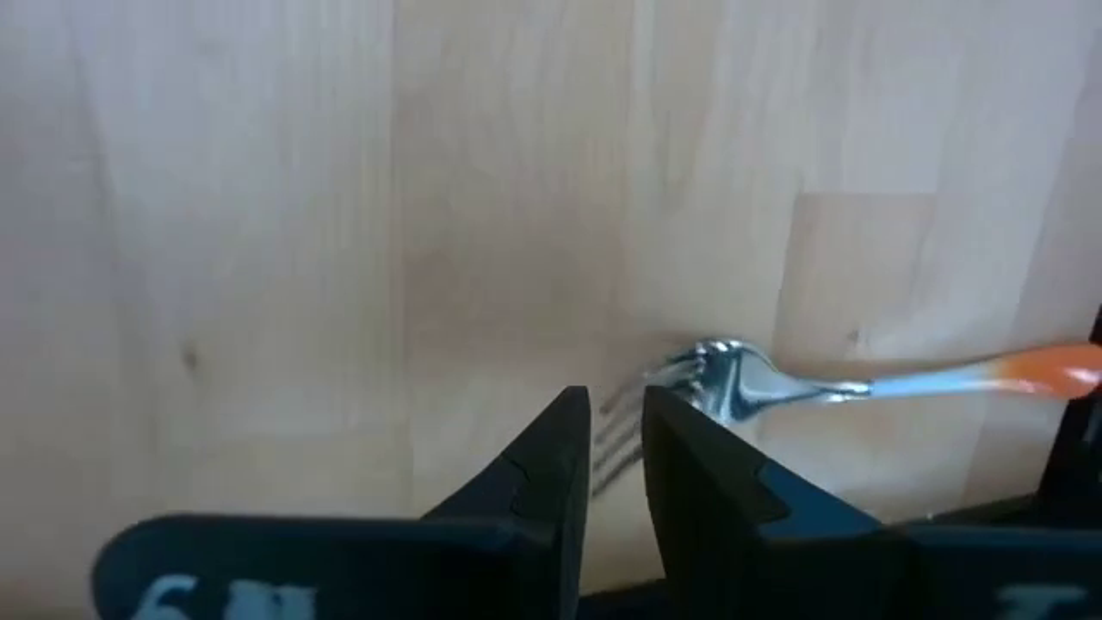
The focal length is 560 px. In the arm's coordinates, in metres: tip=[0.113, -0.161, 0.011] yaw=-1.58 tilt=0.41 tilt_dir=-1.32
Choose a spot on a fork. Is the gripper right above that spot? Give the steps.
Fork: pixel (741, 383)
Spot straight below the gripper: (564, 379)
Error right in the picture ≈ 0.050 m
Error up in the picture ≈ -0.009 m
Picture right, in the arm's axes = (cos(yaw), sin(yaw)) = (cos(-1.58), sin(-1.58)) = (-0.009, -1.000)
Picture up, in the arm's axes = (-sin(yaw), cos(yaw)) = (1.000, -0.009)
Move = error right · picture right + error up · picture up = 0.050 · (-0.009, -1.000) + (-0.009) · (1.000, -0.009) = (-0.009, -0.050) m
Goal = tip + move = (0.113, -0.161) + (-0.009, -0.050) = (0.104, -0.211) m
Length of the move = √((-0.009)² + (-0.050)²) = 0.051 m
Lined up (within 0.02 m)? 0.051 ≥ 0.02, so no
